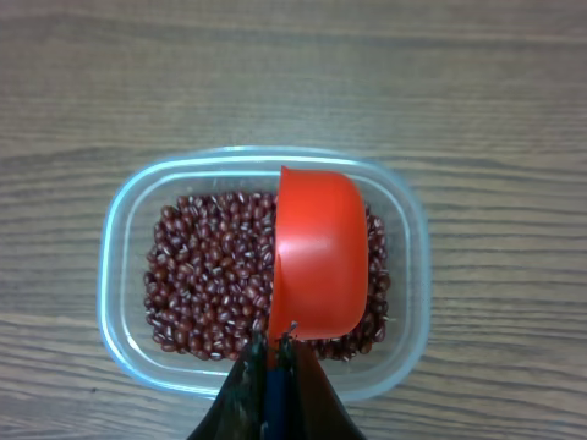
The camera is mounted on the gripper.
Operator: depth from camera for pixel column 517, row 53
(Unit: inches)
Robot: 10.5 in
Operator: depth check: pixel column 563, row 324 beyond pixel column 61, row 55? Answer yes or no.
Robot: no
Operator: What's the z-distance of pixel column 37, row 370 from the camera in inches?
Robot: 10.2 in
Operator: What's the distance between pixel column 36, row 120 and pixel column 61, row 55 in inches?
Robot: 2.0 in
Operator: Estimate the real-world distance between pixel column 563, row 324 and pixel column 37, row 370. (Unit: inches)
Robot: 13.4 in
